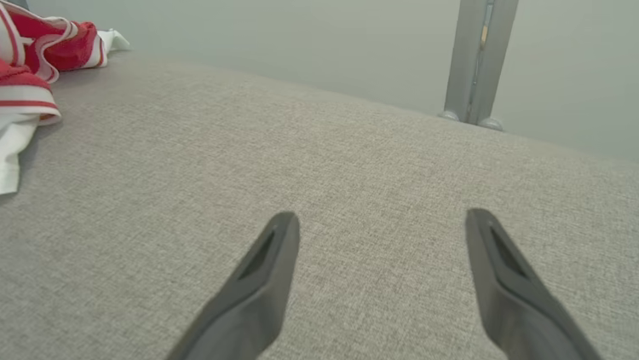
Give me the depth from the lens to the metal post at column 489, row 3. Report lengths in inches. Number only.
21.6
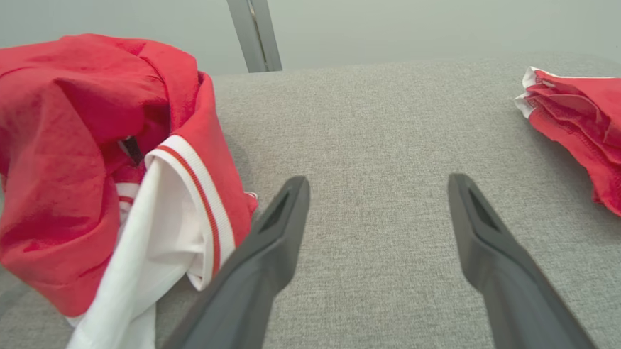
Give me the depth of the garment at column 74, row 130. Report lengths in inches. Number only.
7.1
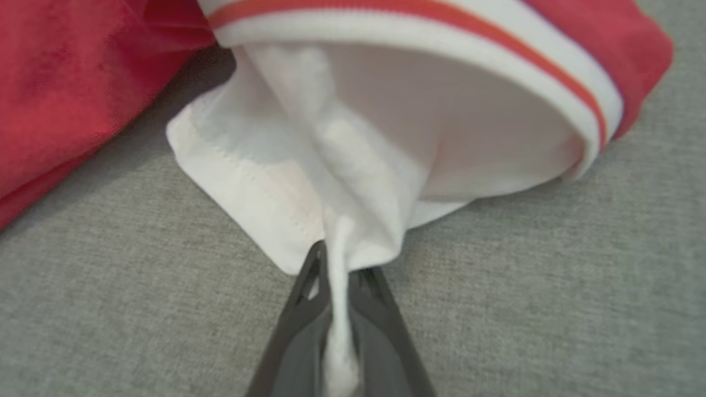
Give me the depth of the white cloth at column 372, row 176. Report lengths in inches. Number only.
3.0
